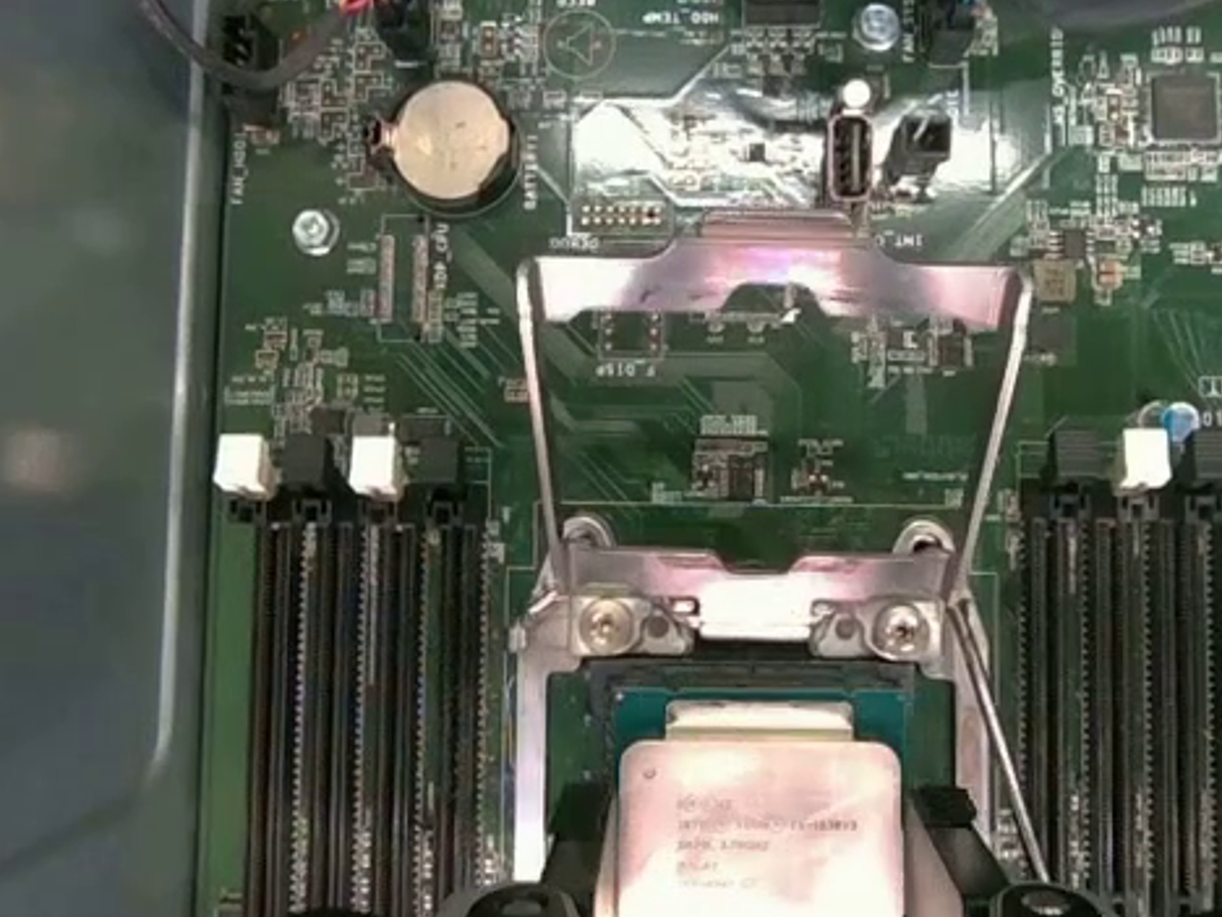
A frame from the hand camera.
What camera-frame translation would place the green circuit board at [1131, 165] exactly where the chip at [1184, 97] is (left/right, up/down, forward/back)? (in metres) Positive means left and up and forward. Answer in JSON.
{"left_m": -0.009, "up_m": 0.012, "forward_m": 0.000}
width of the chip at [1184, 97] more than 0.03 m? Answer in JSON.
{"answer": false}
